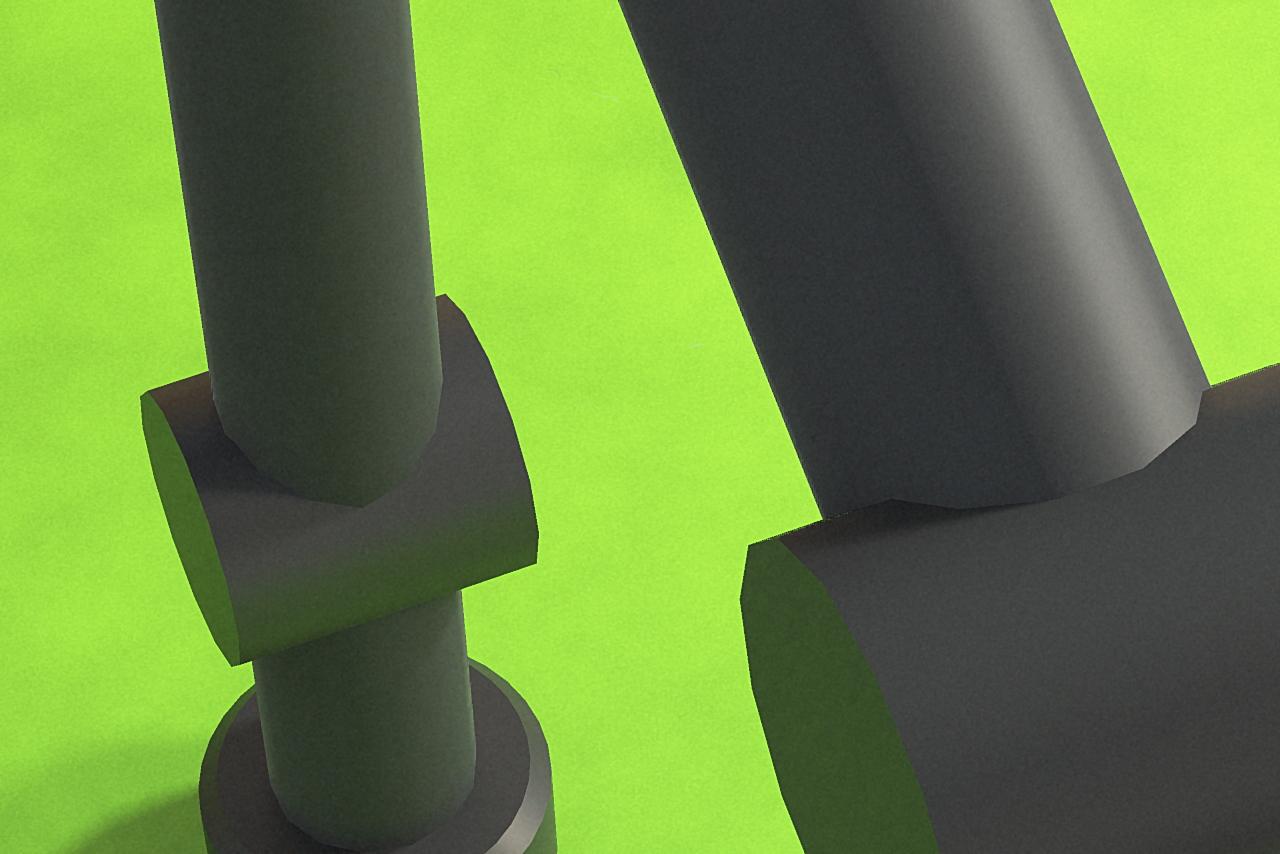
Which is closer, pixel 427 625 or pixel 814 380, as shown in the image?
pixel 814 380

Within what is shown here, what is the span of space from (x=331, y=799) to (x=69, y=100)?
25.5cm

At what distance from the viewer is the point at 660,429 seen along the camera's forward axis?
3.355ft

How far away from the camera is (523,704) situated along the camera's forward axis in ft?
3.068

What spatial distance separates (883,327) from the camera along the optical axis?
452 millimetres

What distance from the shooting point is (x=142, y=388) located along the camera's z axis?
3.395ft

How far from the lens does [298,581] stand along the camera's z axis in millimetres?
831

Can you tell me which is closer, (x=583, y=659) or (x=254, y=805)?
(x=254, y=805)

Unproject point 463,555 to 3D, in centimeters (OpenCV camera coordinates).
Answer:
(-3.2, 2.3, 84.2)

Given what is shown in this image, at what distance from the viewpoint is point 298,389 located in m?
0.804

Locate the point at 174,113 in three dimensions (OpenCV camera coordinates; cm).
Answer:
(-7.7, -5.2, 77.2)

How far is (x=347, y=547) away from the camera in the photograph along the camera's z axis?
83.1 centimetres

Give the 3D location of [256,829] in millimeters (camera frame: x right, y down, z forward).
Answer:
(-75, 78, 914)

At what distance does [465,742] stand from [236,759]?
5.0 centimetres

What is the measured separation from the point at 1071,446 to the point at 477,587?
1.818 ft

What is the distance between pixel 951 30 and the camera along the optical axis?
1.501 ft

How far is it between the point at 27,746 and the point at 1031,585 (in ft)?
1.837

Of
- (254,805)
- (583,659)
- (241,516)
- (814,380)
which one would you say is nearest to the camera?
(814,380)

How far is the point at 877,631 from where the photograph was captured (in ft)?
1.431

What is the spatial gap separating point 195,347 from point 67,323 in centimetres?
3.0

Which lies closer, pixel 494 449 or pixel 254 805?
pixel 494 449

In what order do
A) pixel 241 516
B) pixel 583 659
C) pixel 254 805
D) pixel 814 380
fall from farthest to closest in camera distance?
1. pixel 583 659
2. pixel 254 805
3. pixel 241 516
4. pixel 814 380

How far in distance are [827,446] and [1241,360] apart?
0.583 m
